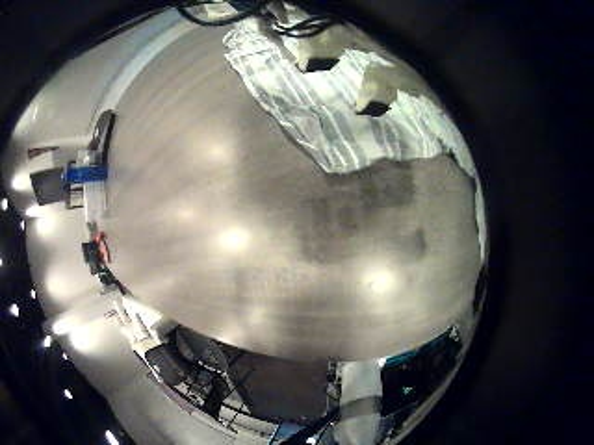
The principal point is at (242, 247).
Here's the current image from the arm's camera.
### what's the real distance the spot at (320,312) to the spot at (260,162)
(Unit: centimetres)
19.5cm

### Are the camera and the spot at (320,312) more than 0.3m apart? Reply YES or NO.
NO

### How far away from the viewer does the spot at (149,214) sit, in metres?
0.274m

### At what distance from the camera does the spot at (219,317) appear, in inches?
9.3in

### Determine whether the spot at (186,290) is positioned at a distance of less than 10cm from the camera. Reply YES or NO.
NO

